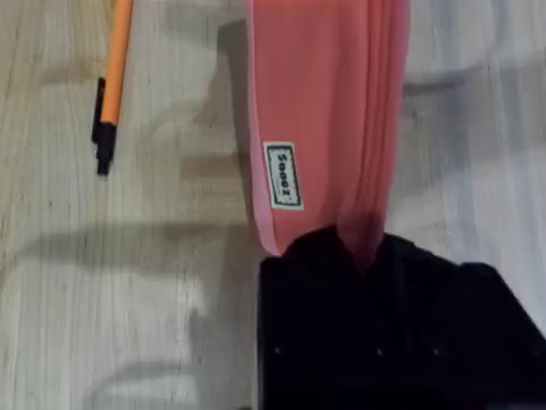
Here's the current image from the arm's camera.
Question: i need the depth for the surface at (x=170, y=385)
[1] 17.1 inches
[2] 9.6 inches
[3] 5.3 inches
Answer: 2

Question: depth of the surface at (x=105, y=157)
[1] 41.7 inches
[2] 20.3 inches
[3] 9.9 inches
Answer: 3

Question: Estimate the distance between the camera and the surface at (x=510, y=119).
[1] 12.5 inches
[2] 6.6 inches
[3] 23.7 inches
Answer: 1

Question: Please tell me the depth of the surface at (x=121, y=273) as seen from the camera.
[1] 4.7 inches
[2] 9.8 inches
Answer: 2

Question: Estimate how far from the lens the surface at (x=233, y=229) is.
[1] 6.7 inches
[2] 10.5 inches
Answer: 2

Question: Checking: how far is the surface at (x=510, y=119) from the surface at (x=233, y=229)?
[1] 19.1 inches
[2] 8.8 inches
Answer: 2

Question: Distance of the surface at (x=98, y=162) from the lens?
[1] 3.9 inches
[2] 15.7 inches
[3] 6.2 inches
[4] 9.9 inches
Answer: 4

